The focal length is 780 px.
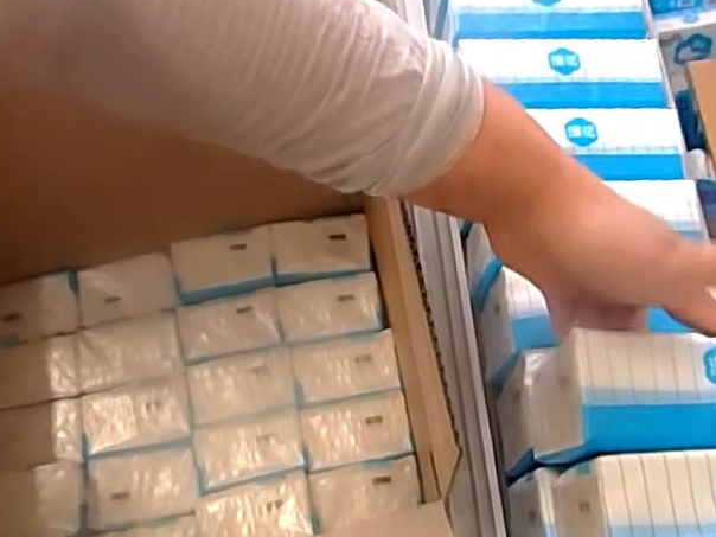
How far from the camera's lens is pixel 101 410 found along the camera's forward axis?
63.7cm

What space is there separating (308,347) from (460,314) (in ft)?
0.494

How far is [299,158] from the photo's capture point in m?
0.344

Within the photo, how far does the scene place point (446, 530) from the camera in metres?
0.454

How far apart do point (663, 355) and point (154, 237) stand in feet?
1.448

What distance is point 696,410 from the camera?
360mm

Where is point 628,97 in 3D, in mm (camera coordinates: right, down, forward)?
(185, -116, 533)

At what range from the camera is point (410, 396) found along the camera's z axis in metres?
0.622

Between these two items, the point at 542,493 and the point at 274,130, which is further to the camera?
the point at 542,493

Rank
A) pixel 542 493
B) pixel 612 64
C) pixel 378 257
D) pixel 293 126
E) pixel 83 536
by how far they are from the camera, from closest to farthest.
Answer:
pixel 293 126 < pixel 542 493 < pixel 612 64 < pixel 83 536 < pixel 378 257

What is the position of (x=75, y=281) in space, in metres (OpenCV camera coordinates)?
(-0.245, 0.011, 0.682)

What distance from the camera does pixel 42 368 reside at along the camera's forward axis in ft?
2.141

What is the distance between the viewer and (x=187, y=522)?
60.1cm

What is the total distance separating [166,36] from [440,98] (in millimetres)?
110

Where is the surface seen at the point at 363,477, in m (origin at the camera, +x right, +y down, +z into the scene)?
(0.004, 0.164, 0.614)

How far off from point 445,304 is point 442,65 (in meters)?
0.262

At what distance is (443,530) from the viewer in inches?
17.90

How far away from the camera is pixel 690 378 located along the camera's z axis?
364mm

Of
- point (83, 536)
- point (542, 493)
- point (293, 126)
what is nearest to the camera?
point (293, 126)

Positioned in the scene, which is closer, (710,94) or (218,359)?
(710,94)

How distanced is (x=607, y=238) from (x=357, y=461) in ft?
1.116

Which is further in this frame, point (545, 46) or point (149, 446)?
point (149, 446)

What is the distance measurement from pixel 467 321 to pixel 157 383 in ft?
0.870
